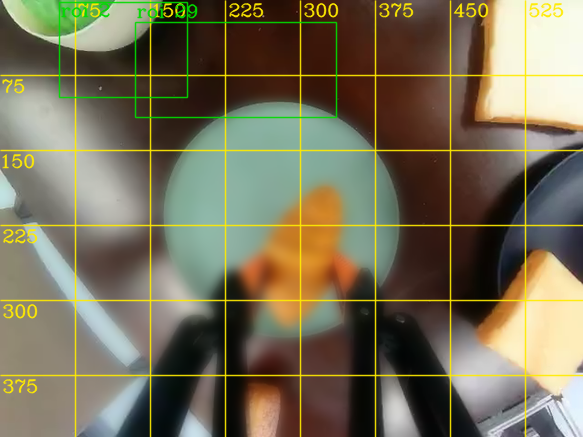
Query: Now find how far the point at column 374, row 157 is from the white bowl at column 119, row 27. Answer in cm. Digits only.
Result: 26.3
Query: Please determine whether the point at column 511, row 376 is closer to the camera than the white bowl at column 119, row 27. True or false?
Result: False.
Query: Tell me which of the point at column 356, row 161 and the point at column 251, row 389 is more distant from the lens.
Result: point at column 251, row 389
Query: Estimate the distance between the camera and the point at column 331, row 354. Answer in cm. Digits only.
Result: 26.8
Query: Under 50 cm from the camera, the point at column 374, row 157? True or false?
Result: True.
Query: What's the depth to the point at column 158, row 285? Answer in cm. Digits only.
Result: 27.3
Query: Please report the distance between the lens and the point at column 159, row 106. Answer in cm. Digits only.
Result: 23.7
